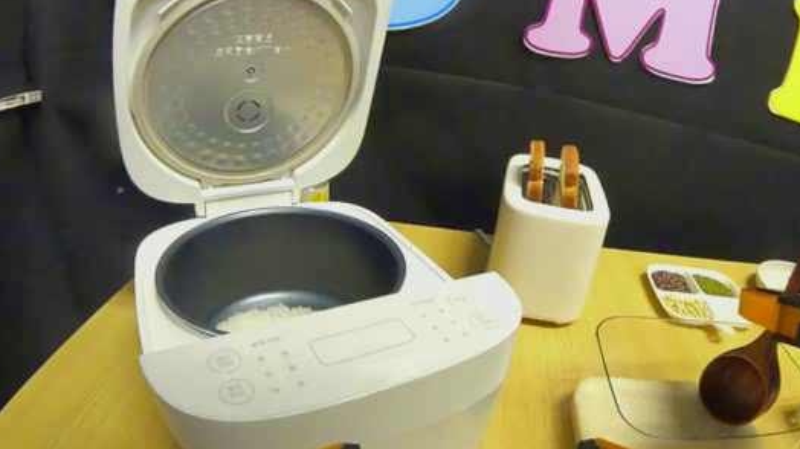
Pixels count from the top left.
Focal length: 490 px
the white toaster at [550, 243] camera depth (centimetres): 52.0
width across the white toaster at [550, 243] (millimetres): 120
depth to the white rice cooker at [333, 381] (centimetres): 21.0
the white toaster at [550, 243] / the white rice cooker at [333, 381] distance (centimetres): 35.1
